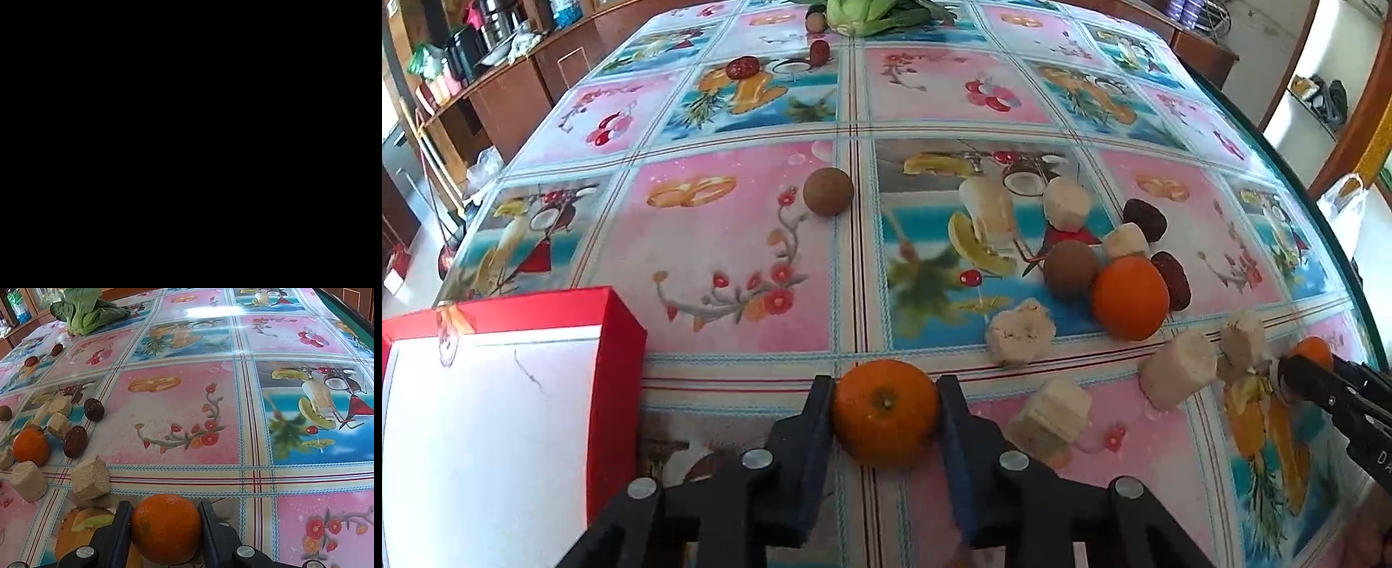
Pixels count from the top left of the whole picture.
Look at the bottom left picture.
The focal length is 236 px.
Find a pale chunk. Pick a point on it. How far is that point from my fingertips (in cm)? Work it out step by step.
Where the fingertips would meet: at (167, 511), depth ~ 12.9 cm
Pale chunk: at (90, 481), depth ~ 13.9 cm
Ahead = object depth - fingertip depth = 13.9 - 12.9 = 1.0 cm
Right of the fingertips ~ -4.7 cm
Down from the fingertips ~ -1.5 cm
Total distance = sqrt(ahead**2 + right**2 + down**2) = sqrt(1.0**2 + (-4.7)**2 + (-1.5)**2) = 5.0 cm
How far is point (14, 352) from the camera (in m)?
0.50
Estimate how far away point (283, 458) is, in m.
0.14
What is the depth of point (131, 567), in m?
0.12
